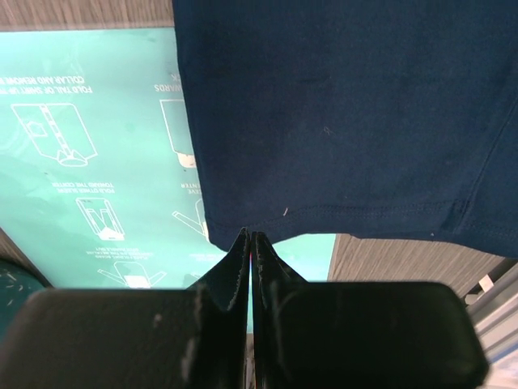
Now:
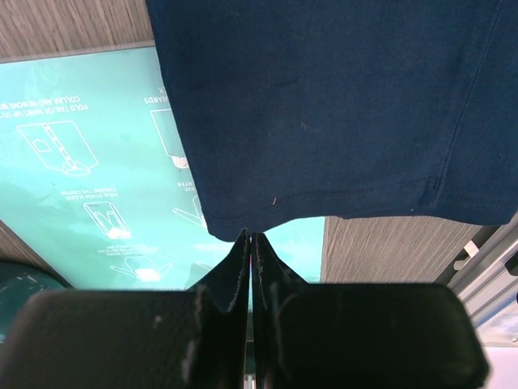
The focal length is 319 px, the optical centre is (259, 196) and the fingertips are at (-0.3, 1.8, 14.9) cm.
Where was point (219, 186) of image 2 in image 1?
[227, 189]
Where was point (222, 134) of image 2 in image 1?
[237, 130]
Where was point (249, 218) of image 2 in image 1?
[257, 228]
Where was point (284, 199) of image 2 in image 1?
[296, 211]
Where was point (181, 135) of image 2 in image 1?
[191, 129]
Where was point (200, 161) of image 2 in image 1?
[209, 159]
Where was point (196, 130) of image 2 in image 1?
[209, 124]
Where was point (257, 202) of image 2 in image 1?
[267, 211]
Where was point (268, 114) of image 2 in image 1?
[289, 114]
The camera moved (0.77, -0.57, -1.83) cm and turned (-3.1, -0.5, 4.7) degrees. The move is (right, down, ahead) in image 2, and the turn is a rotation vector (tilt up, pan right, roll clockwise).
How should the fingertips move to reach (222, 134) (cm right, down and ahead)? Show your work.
Same point in image 1: (237, 130)
Lens distortion: small
Without the rotation = (237, 130) rotated by (3.1, 0.5, -4.7) degrees = (233, 114)
Shift in y = 114 - 134 = -20 px
Pixels from centre = 114 - 196 = -82 px
Depth = (focal length × move down - pixels from centre × move ahead) / shift = (319 × (-0.57) - (-82) × (-1.83)) / (-20) = (-181.83 - 150.06) / (-20) = -331.89 / (-20) = 16.6 cm
Right of the camera = (x - centre x) × depth / focal length = (222 - 259) × 16.6 / 319 = -1.9 cm
Down from the camera = (y - centre y) × depth / focal length = (134 - 196) × 16.6 / 319 = -3.2 cm
From the fingertips = (right, down, depth) - fingertips = (-1.9, -3.2, 16.6) - (-0.3, 1.8, 14.9) = (-1.6, -5.0, 1.7) cm
Between the fingers? no
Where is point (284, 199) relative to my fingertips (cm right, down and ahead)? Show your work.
Same point in image 1: (296, 211)
Lens distortion: small
Without the rotation = (296, 211) rotated by (3.1, 0.5, -4.7) degrees = (299, 191)
Shift in x = 299 - 284 = 15 px
Pixels from centre = 299 - 259 = 40 px
Depth = (focal length × move right - pixels from centre × move ahead) / shift = (319 × 0.77 - 40 × (-1.83)) / 15 = (245.63 - (-73.2)) / 15 = 318.83 / 15 = 21.3 cm
Right of the camera = (x - centre x) × depth / focal length = (284 - 259) × 21.3 / 319 = 1.7 cm
Down from the camera = (y - centre y) × depth / focal length = (199 - 196) × 21.3 / 319 = 0.2 cm
From the fingertips = (right, down, depth) - fingertips = (1.7, 0.2, 21.3) - (-0.3, 1.8, 14.9) = (2.0, -1.6, 6.4) cm
Between the fingers? no
